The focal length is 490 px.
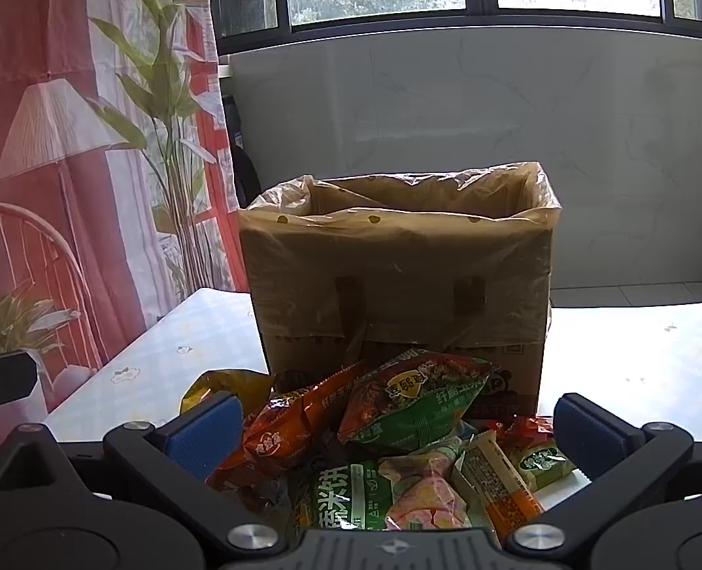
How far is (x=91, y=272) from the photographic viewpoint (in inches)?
27.25

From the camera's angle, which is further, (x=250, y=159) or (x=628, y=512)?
(x=250, y=159)

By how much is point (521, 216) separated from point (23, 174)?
62.3 cm

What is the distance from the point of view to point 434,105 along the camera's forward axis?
156.8 cm

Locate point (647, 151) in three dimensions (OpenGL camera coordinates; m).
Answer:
(1.061, 0.488, -1.480)

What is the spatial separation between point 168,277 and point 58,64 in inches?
17.51

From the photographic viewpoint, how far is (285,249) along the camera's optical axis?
1.507 ft

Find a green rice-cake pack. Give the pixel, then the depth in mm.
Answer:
(347,493), 325 mm

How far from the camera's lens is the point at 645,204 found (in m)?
1.566

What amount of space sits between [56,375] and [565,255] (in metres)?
1.679

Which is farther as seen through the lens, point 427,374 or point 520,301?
point 520,301

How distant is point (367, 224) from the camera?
42.5 cm

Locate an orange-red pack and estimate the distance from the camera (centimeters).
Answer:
[295,428], 36.4 centimeters

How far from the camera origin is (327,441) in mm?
382

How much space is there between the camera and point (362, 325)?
0.466 meters

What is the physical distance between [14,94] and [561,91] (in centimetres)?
156.4

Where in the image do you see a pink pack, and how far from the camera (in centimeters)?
(425,493), 30.0 centimeters

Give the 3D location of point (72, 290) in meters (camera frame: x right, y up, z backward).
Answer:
(-0.425, -0.009, -0.655)

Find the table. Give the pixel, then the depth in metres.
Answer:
(661, 369), 0.498 metres

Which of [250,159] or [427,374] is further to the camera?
[250,159]

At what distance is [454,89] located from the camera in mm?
1532
